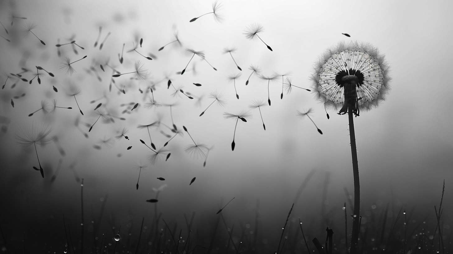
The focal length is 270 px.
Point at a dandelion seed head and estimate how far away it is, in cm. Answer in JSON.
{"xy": [351, 66], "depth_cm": 14.5}
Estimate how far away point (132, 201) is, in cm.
17.0
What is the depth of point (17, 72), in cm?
17.4
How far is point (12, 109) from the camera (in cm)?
17.1
